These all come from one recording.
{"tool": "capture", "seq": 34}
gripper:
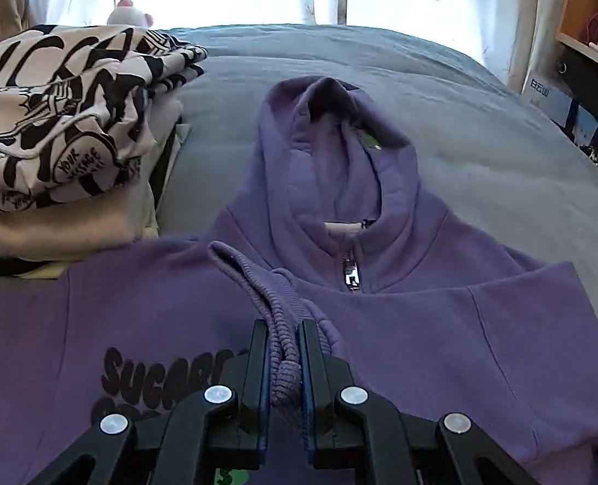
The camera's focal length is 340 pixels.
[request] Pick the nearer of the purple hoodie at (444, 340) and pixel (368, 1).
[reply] The nearer one is the purple hoodie at (444, 340).
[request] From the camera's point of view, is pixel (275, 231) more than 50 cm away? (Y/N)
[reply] N
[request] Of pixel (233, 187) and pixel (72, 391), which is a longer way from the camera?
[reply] Farther: pixel (233, 187)
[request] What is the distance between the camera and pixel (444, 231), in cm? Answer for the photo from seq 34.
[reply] About 30.8 cm.
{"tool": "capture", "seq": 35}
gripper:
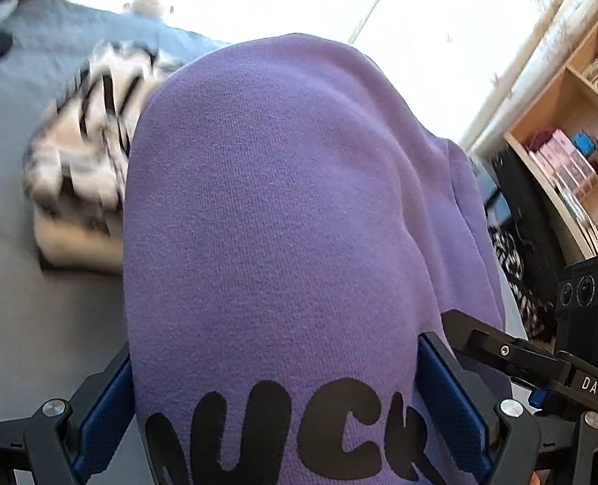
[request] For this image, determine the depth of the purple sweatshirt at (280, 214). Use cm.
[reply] It's roughly 9.5 cm from the lens.
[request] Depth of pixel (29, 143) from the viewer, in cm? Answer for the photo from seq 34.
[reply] It's 19.5 cm away.
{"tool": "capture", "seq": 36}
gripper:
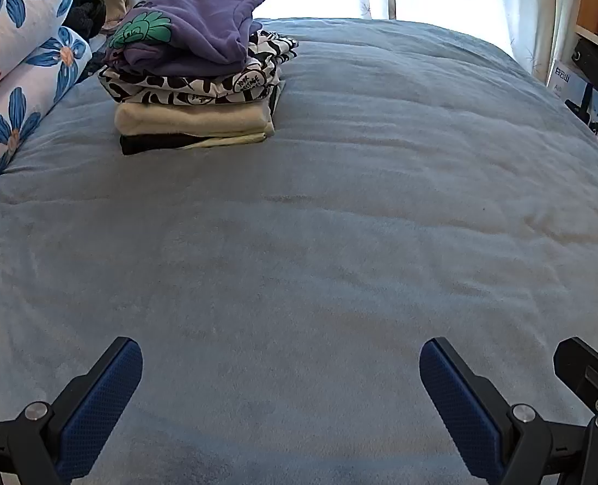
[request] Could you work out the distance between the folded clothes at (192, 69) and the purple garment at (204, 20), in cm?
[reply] Straight line: 11.5 cm.
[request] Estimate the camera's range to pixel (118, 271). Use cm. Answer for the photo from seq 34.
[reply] Roughly 24.0 cm.
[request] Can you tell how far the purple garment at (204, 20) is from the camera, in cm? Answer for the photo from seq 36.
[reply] The camera is 47.3 cm from the purple garment at (204, 20).
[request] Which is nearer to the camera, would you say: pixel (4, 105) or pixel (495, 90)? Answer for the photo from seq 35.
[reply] It looks like pixel (4, 105) is nearer.
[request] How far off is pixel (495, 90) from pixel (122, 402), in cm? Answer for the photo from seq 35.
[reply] Roughly 159.7 cm in a straight line.
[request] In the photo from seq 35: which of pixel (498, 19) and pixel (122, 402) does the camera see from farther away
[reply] pixel (498, 19)
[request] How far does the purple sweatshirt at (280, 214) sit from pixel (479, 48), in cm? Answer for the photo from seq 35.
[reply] It's about 147.5 cm.
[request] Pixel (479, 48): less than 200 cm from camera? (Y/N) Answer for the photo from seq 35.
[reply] Y
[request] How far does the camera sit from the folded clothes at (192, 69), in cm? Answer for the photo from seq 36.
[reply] Around 45.7 cm.
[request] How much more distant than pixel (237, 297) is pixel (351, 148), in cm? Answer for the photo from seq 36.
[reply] 18.7 cm farther.
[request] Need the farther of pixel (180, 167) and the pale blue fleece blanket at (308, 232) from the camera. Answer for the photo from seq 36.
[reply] pixel (180, 167)
